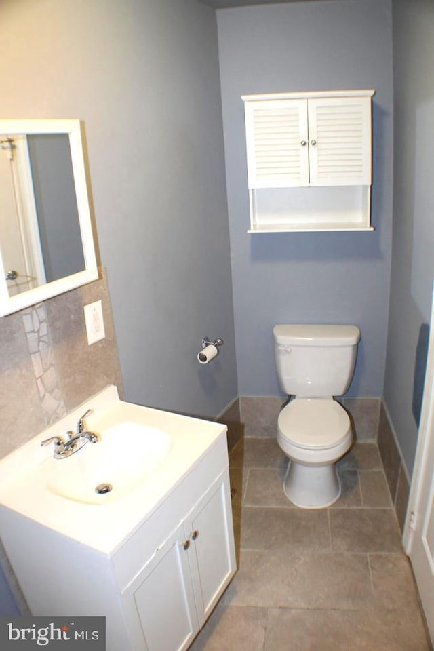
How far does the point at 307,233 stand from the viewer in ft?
8.67

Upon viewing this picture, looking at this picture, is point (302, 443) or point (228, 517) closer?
point (228, 517)

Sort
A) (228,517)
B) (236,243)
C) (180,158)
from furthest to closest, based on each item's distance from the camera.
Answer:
(236,243), (180,158), (228,517)

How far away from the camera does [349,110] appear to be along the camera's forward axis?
227 cm

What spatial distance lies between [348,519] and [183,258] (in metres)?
1.55

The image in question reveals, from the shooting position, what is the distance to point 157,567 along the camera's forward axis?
1.44 metres

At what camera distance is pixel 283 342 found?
2654 mm

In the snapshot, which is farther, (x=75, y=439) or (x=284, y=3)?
(x=284, y=3)

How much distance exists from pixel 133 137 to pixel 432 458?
5.50 ft

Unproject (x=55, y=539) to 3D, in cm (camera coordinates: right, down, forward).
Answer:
(-45, 59, 133)

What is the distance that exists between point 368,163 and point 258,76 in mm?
723

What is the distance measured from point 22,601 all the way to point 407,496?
1644mm

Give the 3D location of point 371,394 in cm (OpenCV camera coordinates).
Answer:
(94, 42, 290)

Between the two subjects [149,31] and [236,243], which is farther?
[236,243]

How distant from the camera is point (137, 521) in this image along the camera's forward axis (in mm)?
1309

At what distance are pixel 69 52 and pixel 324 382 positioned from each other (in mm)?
1954

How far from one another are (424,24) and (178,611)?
2.28 meters

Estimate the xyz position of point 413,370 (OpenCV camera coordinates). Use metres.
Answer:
(0.87, 0.20, 2.13)

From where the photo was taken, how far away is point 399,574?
2094mm

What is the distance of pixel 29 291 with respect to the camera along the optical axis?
4.42 ft

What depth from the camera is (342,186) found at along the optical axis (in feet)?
8.30

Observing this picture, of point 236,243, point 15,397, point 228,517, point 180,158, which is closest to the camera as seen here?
point 15,397

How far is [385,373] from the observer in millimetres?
2801
